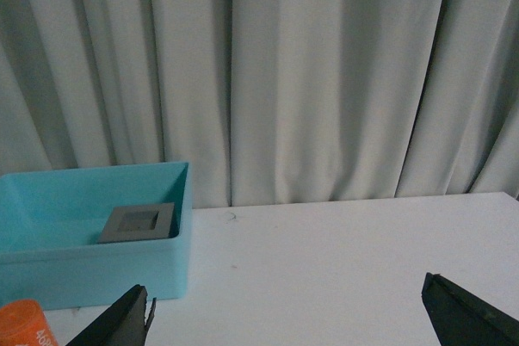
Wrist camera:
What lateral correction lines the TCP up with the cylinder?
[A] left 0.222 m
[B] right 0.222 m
[A] left 0.222 m
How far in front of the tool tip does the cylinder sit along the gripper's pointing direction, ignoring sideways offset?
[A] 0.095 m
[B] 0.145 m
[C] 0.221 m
[B] 0.145 m
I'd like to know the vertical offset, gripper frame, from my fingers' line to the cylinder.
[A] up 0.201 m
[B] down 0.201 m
[B] down 0.201 m
